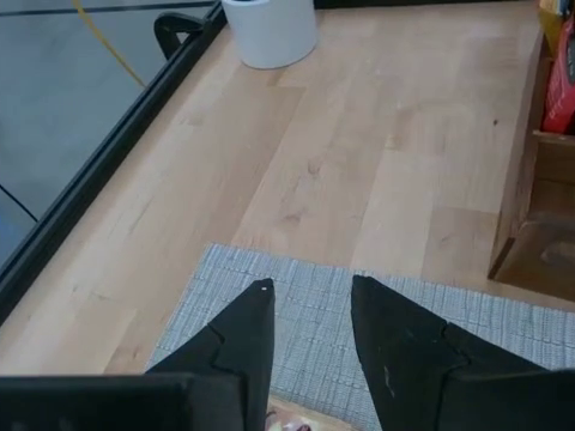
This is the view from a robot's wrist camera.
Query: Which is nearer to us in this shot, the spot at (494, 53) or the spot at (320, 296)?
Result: The spot at (320, 296).
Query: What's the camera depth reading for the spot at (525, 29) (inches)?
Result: Approximately 14.9 inches.
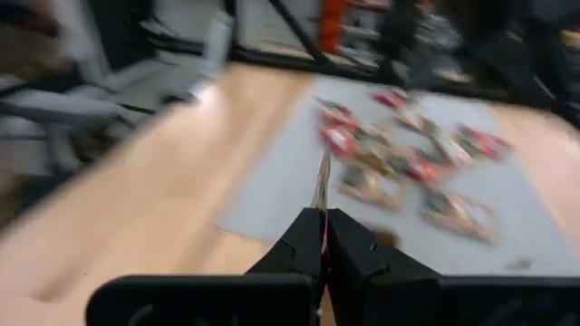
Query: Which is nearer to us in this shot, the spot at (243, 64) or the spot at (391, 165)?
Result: The spot at (391, 165).
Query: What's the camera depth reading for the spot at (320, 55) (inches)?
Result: Approximately 26.2 inches.
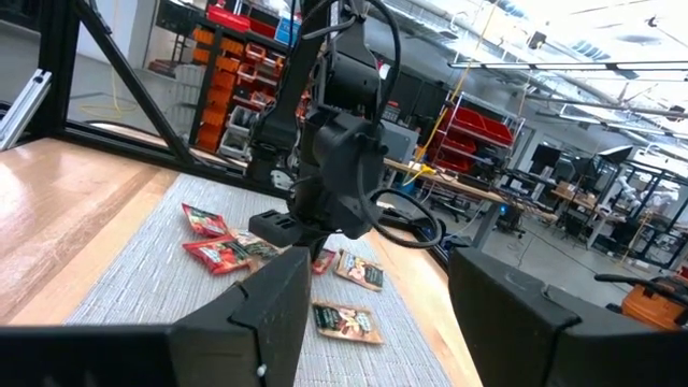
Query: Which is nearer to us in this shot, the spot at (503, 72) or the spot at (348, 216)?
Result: The spot at (348, 216).
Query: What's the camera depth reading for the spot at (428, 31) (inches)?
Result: Approximately 192.5 inches.
